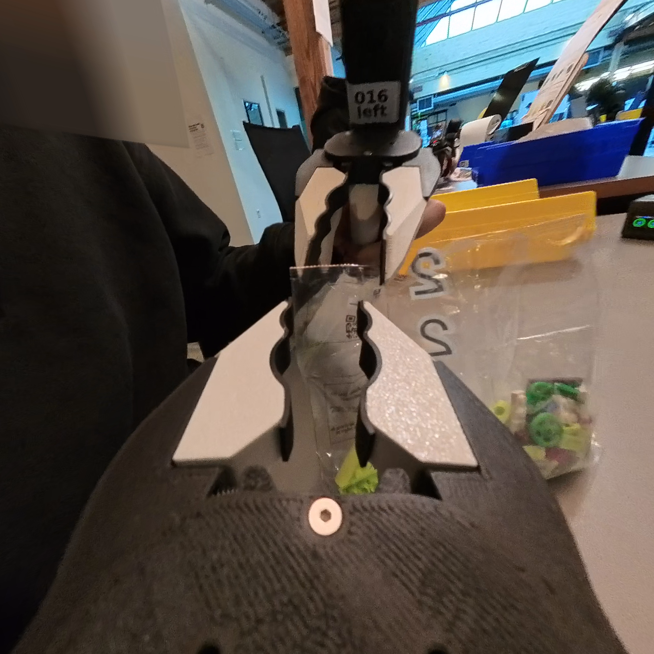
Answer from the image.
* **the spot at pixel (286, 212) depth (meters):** 1.192
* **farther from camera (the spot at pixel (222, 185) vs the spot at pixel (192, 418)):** spot at pixel (222, 185)
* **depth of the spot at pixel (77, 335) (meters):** 0.199
